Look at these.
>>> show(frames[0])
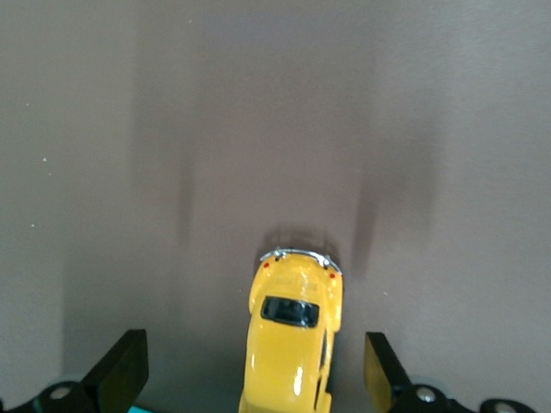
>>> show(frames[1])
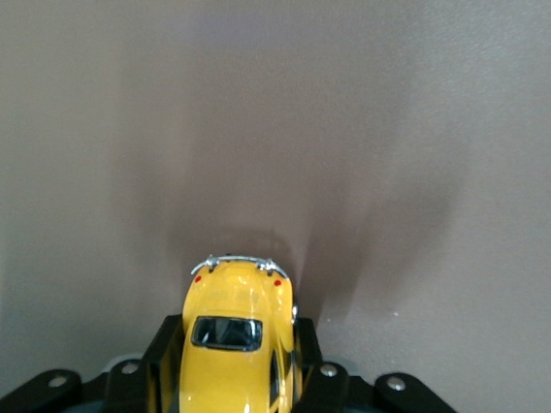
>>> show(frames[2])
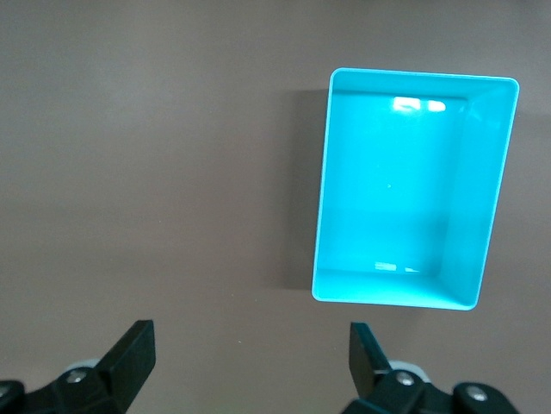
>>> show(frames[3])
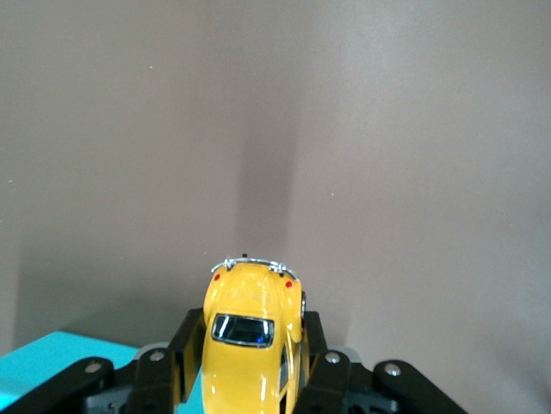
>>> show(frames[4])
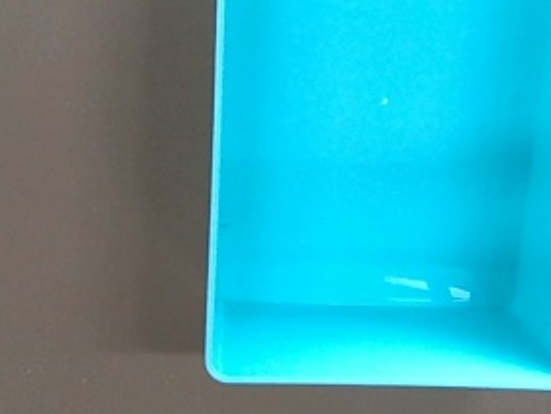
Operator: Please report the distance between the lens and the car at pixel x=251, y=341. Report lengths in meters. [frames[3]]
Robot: Its depth is about 0.135 m.
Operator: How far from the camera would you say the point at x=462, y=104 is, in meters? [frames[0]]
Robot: Roughly 0.165 m from the viewpoint.
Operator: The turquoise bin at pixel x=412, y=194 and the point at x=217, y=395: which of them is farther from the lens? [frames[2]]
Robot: The point at x=217, y=395 sits farther back.
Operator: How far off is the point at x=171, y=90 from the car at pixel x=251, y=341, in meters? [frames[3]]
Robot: roughly 0.252 m
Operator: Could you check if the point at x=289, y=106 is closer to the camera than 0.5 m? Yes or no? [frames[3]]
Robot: yes
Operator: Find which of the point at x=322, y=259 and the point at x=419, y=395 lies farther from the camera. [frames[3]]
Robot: The point at x=322, y=259 is the farther one.
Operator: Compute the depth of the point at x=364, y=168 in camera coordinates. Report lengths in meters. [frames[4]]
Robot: Around 0.553 m.
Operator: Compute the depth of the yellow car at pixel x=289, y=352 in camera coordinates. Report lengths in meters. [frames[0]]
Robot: 0.168 m.
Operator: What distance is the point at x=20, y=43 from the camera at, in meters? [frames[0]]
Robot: 0.211 m or so.
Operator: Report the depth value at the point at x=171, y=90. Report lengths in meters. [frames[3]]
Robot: 0.307 m or so.
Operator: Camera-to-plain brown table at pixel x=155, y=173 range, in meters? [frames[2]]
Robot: That's 0.557 m.
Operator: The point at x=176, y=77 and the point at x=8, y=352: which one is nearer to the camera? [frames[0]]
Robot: That's the point at x=176, y=77.
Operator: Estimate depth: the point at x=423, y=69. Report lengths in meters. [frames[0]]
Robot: About 0.166 m.
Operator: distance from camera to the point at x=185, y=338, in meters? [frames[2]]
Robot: Approximately 0.617 m.
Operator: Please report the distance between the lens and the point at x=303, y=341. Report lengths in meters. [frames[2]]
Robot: It's about 0.609 m away.
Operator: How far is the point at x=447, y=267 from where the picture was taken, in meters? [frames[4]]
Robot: Its depth is about 0.580 m.
